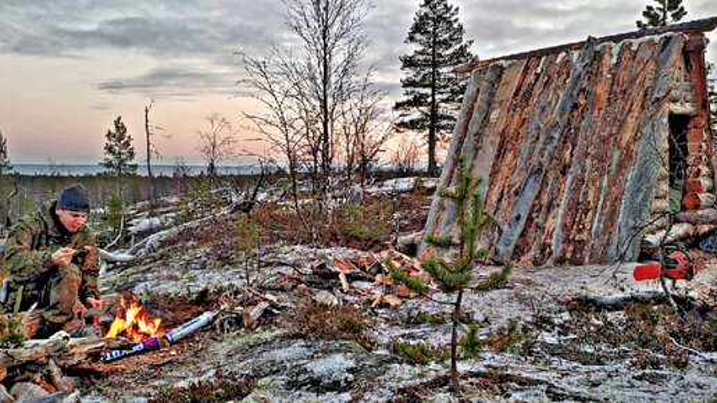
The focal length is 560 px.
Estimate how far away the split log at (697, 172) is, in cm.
791.2
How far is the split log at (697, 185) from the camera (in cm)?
794.1
